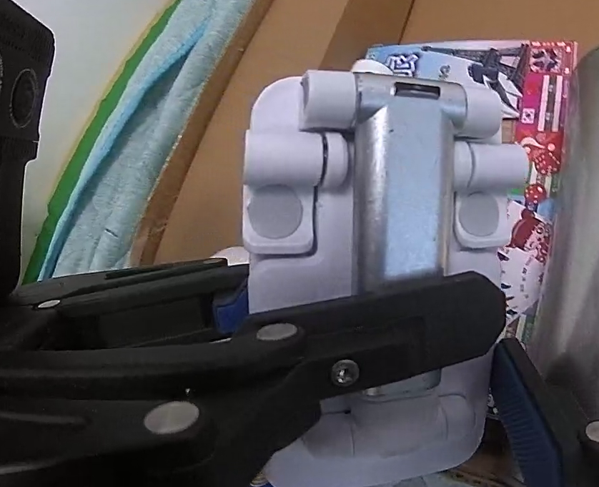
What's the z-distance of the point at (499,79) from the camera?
190 millimeters.

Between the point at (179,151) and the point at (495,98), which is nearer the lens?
The point at (495,98).

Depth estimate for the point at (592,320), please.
100 millimeters.

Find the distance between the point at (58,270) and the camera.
411 millimeters.

